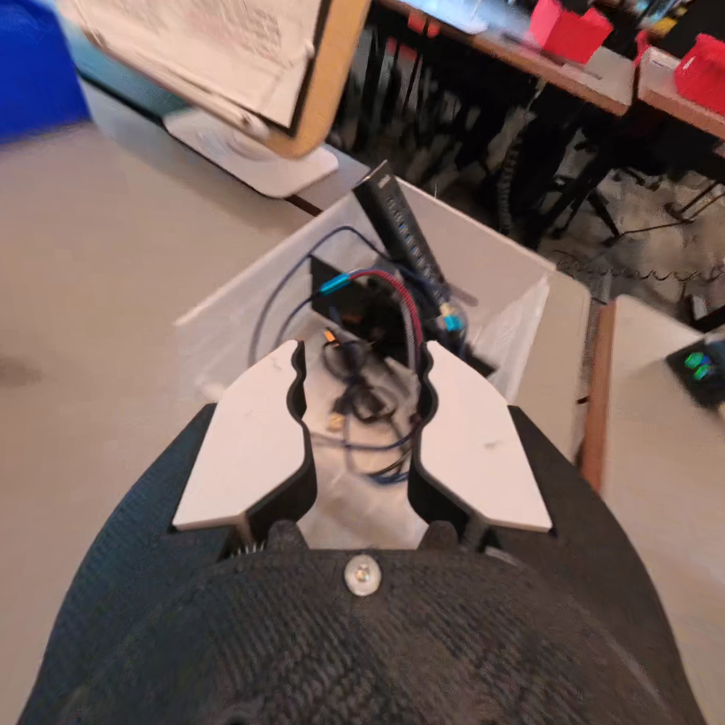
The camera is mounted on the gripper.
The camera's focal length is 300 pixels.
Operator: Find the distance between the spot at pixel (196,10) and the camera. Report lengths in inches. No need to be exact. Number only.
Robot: 12
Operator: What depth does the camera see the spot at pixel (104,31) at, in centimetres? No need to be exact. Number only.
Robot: 33
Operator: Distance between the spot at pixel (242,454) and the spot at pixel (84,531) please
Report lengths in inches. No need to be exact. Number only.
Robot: 9
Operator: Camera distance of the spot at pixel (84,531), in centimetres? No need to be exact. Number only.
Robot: 21
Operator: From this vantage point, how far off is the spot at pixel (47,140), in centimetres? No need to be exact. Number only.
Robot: 39
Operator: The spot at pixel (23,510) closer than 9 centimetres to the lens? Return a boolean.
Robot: false
